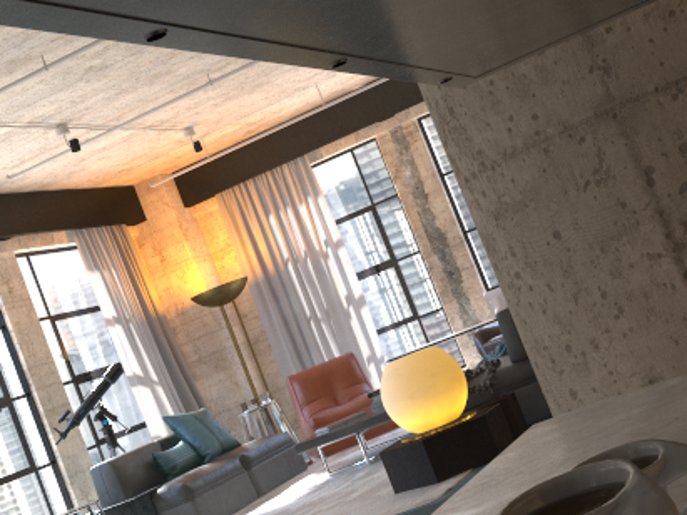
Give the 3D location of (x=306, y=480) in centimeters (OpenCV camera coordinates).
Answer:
(-27, 162, 1088)

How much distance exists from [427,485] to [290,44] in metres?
5.80

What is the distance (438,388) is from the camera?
7.72m

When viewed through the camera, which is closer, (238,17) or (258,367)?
(238,17)

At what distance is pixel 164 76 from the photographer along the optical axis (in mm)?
11124

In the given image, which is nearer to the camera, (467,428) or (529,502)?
(529,502)

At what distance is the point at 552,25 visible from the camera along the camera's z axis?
2.81 metres

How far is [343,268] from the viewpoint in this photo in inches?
599

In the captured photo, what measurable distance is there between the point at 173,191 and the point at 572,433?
1287cm

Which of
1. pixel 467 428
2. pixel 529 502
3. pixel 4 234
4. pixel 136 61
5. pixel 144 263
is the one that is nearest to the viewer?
pixel 529 502

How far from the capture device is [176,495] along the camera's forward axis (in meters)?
10.3

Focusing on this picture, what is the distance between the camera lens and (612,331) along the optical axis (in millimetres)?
3388

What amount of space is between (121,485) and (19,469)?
206 cm

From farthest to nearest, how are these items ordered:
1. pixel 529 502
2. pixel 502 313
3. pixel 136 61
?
pixel 136 61
pixel 502 313
pixel 529 502

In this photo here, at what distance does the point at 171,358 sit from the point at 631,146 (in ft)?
38.9

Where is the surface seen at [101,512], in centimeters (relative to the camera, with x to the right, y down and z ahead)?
(-161, 169, 988)

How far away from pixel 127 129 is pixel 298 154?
3169 mm

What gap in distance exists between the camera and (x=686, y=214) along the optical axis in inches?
128

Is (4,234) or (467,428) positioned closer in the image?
(467,428)

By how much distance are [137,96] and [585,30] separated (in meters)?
8.71

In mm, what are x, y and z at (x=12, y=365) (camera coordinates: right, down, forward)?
(-2863, 930, 12832)

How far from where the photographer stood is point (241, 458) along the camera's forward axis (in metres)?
11.2

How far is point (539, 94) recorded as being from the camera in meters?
3.38
